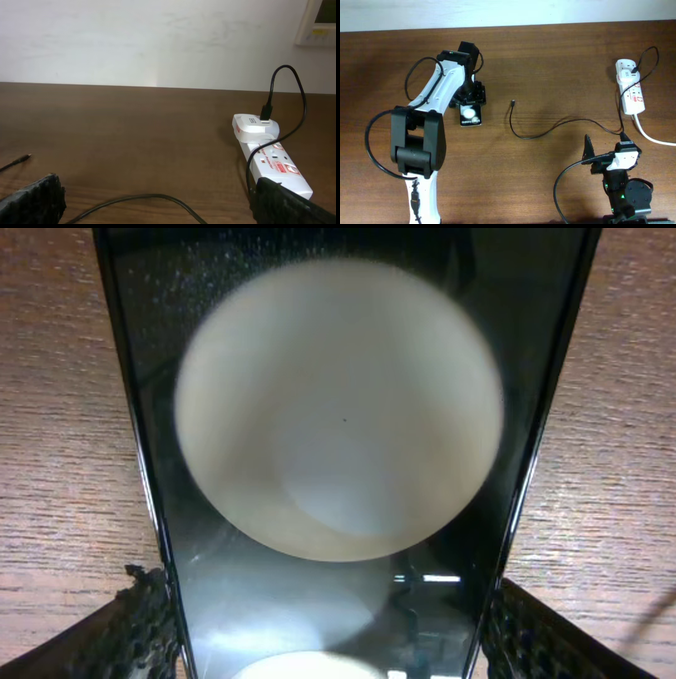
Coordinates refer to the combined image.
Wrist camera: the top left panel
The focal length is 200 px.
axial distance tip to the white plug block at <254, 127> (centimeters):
23.0
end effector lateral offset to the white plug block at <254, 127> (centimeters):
16.1 right
